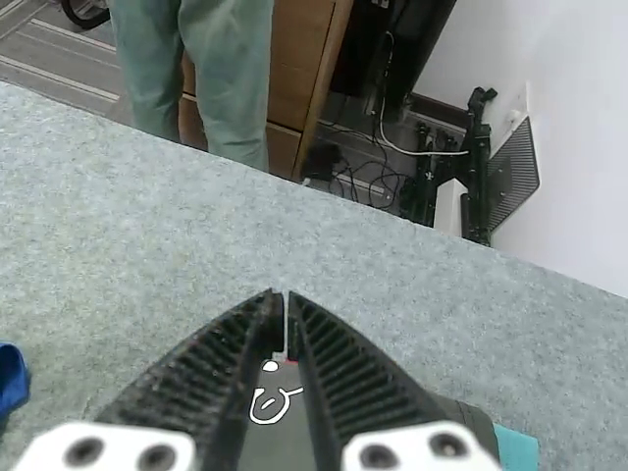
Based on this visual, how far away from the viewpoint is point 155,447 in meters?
0.074

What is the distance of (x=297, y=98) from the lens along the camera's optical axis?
1.127m

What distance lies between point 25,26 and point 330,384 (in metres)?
1.971

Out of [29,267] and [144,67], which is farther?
[144,67]

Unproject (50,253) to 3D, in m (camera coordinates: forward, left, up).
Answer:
(0.383, 0.221, -0.020)

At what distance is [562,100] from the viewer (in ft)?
3.189

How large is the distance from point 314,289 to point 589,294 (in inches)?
11.41

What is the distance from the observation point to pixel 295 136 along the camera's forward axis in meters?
1.212

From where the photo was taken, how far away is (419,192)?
1335mm

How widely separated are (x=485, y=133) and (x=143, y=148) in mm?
1084

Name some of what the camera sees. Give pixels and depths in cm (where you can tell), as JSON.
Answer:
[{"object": "teal shirt", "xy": [516, 447]}, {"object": "dark grey shirt", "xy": [270, 427], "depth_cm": 29.4}]

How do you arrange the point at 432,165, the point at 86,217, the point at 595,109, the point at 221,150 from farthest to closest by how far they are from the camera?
1. the point at 432,165
2. the point at 221,150
3. the point at 595,109
4. the point at 86,217

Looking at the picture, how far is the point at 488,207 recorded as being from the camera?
1141 mm

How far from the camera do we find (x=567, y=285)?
18.27 inches

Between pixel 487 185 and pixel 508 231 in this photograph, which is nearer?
pixel 508 231

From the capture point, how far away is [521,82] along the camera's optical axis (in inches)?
46.73

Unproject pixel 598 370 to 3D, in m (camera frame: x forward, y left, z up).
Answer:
(0.416, -0.269, -0.131)

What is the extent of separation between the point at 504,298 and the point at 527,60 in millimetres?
994
